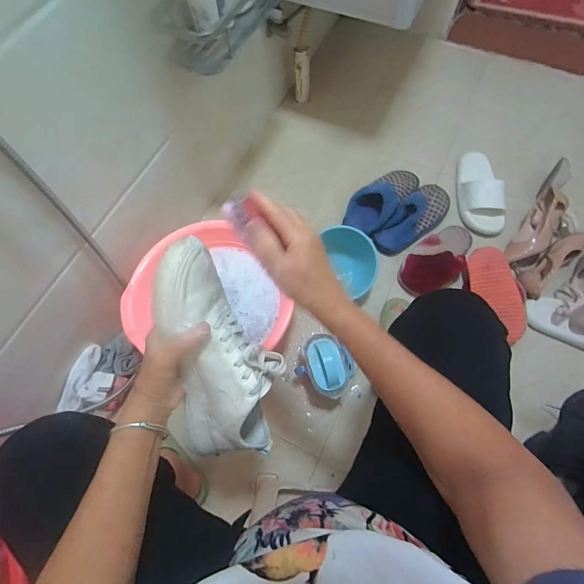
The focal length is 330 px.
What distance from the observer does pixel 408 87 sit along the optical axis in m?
1.178

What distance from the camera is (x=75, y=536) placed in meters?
0.278

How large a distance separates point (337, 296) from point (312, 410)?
0.557m

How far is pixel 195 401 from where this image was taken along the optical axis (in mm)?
381

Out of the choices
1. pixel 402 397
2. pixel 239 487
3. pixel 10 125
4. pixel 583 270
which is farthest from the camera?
pixel 583 270

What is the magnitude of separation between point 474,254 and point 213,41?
30.72 inches

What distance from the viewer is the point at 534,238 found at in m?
0.883

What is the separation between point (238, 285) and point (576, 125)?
3.716 ft

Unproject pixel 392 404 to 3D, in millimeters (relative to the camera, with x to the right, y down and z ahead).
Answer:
(98, 109, 319)

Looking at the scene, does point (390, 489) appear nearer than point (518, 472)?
No

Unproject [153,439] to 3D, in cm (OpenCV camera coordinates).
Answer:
(-14.2, 15.1, 33.5)

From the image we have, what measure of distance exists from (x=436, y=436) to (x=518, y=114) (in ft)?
3.986

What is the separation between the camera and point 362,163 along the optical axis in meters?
1.070

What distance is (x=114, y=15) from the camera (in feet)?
1.716

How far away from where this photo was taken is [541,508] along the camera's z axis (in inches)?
9.27

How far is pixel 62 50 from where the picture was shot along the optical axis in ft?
1.586

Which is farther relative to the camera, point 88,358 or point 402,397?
point 88,358

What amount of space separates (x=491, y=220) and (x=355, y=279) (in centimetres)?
44.1

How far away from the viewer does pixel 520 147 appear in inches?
41.71

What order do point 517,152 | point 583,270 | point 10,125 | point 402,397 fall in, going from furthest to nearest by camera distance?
point 517,152 > point 583,270 > point 10,125 > point 402,397

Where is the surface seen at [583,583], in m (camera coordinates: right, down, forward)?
(0.165, 0.165, 0.185)

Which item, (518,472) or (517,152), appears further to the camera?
(517,152)

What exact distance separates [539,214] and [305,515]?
0.986 metres
